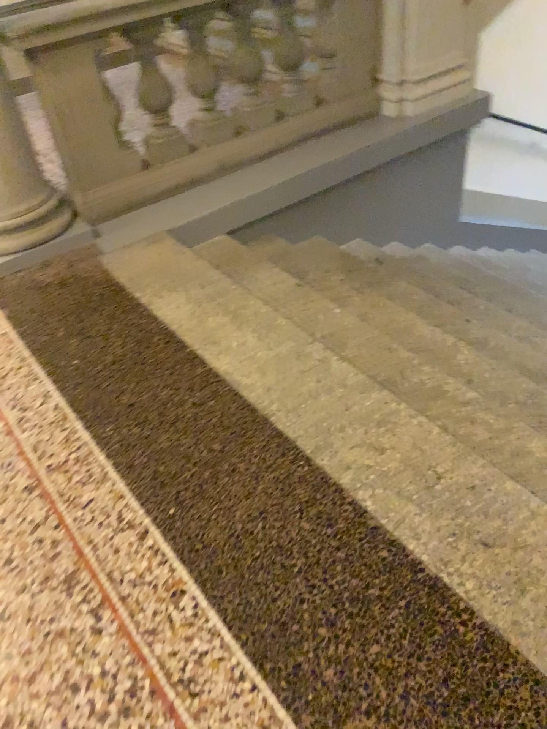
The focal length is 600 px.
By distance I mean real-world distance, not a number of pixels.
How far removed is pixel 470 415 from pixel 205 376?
35.1 inches

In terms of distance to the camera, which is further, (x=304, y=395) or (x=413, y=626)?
(x=304, y=395)

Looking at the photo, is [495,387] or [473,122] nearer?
[495,387]

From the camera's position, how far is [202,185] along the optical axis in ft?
10.5

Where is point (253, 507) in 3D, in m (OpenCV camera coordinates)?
(-0.05, 0.40, 1.62)

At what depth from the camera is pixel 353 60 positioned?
353cm

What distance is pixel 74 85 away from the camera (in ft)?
8.55

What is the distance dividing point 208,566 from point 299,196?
92.0 inches

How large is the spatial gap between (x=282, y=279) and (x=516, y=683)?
191 cm

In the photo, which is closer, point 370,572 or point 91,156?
point 370,572

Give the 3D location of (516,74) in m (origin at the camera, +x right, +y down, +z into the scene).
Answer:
(1.66, -1.93, 4.12)

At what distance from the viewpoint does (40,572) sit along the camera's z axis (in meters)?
1.53

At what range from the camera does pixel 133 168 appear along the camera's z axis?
3.06 m

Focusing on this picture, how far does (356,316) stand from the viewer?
2576mm

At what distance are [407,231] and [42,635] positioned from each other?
11.2 feet

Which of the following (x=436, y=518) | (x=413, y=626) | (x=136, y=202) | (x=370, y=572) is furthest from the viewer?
(x=136, y=202)

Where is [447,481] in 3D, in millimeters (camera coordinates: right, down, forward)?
(471, 335, 1622)

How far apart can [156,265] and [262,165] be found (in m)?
1.05

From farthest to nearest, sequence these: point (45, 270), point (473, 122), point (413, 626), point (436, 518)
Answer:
point (473, 122) > point (45, 270) > point (436, 518) > point (413, 626)

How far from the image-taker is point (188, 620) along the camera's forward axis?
1.38m

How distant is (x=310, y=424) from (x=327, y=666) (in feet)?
2.33

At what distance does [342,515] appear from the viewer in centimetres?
157

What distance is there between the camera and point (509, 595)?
1.36 m
